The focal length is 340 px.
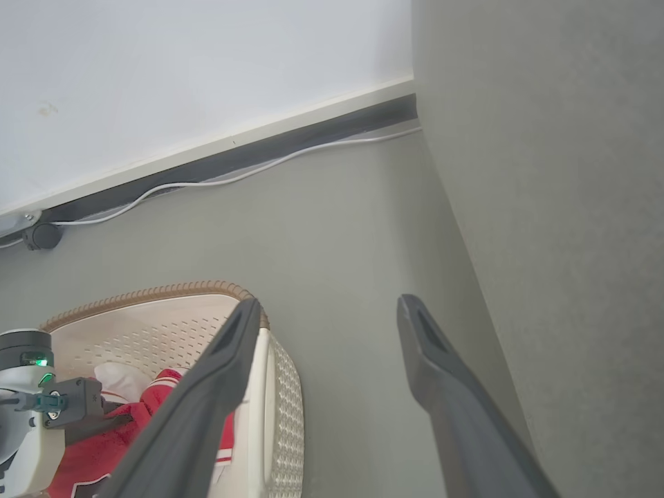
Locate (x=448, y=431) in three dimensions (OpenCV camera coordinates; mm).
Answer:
(23, 36, 65)

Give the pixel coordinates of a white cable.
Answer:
(225, 182)

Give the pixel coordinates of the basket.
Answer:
(283, 386)

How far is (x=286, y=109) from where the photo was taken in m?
0.61

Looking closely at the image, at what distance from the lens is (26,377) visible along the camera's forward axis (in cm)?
26.3

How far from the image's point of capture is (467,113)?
24.1 cm

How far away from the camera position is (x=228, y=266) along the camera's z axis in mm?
538

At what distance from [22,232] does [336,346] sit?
30.07 inches

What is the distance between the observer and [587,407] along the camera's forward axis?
13.9 centimetres

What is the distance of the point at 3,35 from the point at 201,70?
273mm

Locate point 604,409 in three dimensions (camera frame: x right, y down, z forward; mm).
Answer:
(104, 61, 126)

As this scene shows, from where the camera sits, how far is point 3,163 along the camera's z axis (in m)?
0.62

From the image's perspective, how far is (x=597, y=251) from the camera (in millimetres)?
122

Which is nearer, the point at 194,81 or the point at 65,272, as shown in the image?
the point at 194,81

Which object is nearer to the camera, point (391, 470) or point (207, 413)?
point (207, 413)

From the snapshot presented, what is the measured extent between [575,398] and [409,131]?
21.38 inches

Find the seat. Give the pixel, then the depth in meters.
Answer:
(607, 243), 0.117 meters

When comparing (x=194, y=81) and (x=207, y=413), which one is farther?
(x=194, y=81)

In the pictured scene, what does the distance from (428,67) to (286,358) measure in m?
0.31

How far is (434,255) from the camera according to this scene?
1.478ft
